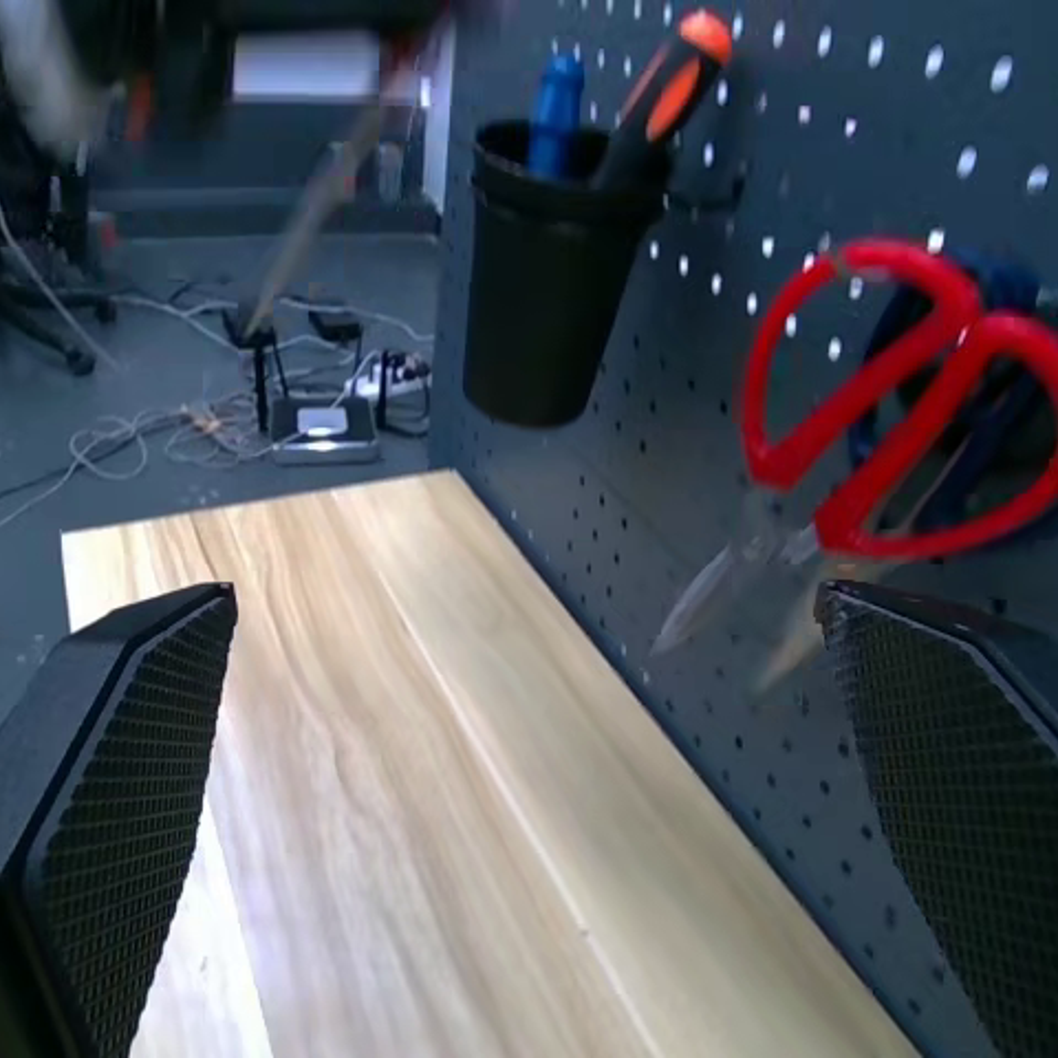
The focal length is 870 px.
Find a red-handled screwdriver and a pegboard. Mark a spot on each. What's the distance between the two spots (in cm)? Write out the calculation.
Red-handled screwdriver: at (686, 65), depth ≈ 30.8 cm
Pegboard: at (942, 122), depth ≈ 25.1 cm
Difference in the image plane ≈ 7.5 cm
Depth difference = 30.8 - 25.1 = 5.7 cm
Straight-line distance = sqrt(difference in the image plane^2 + depth difference^2) = sqrt(7.5^2 + 5.7^2) = 9.4 cm
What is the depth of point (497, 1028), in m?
0.328
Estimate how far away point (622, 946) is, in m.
0.356
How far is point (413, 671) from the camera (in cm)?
48.0
